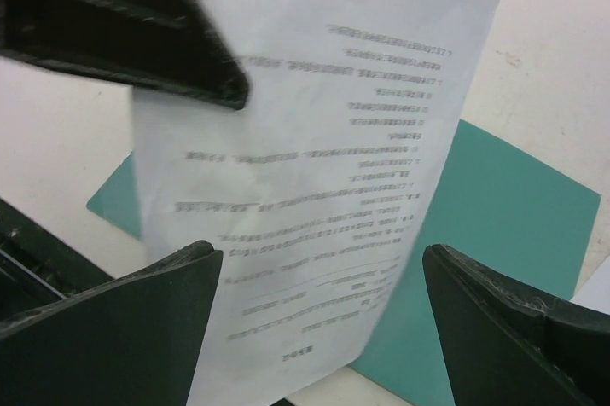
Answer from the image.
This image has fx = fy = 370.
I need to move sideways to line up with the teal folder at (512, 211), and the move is 212 millimetres to the right.
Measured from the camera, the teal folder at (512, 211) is 415 millimetres away.
